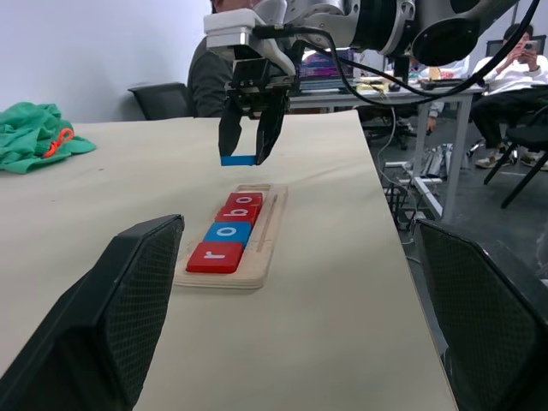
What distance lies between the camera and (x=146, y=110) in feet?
3.044

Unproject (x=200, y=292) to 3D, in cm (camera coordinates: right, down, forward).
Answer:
(-4.3, 5.0, 19.7)

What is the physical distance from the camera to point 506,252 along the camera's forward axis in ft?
0.229

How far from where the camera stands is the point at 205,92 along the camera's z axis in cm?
89.3

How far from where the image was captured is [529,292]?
60 mm

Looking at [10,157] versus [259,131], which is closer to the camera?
[259,131]

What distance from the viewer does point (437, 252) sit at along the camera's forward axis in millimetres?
87

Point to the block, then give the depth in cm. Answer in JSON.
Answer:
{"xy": [238, 159], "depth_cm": 32.8}

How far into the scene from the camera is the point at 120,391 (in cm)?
6.3

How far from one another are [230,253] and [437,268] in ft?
0.484

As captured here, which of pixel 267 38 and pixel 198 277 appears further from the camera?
pixel 267 38

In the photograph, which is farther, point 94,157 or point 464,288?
point 94,157

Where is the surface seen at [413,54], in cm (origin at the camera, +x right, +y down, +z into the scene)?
(14.1, -15.5, 33.6)

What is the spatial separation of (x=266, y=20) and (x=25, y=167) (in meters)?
0.389

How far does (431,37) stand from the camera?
12.01 inches

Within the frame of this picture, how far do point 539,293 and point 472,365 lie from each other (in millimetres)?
23

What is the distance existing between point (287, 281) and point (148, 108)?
870 millimetres

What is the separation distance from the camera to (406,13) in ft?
1.043

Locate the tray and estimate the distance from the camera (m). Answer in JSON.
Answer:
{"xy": [258, 258], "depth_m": 0.216}
